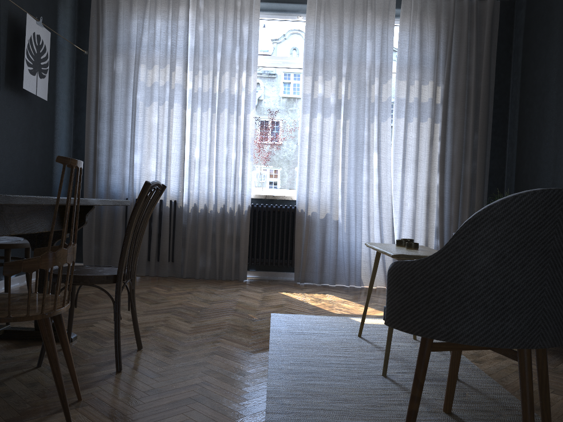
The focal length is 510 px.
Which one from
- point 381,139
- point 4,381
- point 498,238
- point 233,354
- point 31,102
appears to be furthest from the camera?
point 381,139

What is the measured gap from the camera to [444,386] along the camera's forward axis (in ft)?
6.97

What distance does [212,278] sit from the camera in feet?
16.0

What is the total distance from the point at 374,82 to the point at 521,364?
12.2 feet

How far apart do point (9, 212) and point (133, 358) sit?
842mm

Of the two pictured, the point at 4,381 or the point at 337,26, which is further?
the point at 337,26

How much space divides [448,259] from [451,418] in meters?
0.69

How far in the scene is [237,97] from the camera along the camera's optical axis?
4.83 m

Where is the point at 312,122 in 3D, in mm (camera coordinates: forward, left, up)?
(4810, -291, 837)

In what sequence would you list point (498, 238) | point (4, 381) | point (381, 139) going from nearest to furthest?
point (498, 238)
point (4, 381)
point (381, 139)

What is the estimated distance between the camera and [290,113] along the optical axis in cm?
524

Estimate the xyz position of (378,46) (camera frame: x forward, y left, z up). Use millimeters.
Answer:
(4879, -922, 1566)

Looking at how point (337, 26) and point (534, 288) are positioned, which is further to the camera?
point (337, 26)

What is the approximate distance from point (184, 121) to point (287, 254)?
1604 mm

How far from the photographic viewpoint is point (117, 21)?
15.9ft

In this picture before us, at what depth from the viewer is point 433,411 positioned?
184 cm

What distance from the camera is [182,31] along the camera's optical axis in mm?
4869

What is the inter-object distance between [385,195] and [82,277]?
128 inches

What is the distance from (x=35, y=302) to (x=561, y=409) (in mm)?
1960

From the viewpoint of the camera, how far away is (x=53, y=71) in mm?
4548

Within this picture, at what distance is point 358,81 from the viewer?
485 cm

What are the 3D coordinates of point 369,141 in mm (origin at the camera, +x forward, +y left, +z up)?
(4795, -829, 651)

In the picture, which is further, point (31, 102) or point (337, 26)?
point (337, 26)
